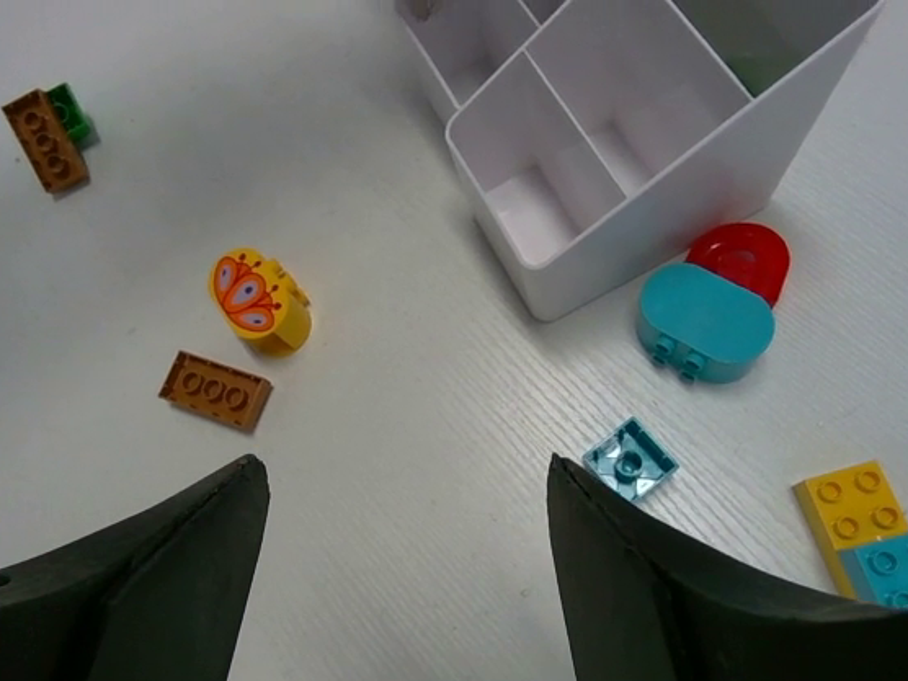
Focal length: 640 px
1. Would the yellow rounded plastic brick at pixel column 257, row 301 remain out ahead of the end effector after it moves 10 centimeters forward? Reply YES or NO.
YES
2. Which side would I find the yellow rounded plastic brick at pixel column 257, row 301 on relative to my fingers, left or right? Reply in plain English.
Left for the yellow rounded plastic brick at pixel column 257, row 301.
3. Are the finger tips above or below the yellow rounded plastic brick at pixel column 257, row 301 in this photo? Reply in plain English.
The finger tips appear below the yellow rounded plastic brick at pixel column 257, row 301 in the photo.
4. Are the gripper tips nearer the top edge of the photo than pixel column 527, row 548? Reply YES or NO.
YES.
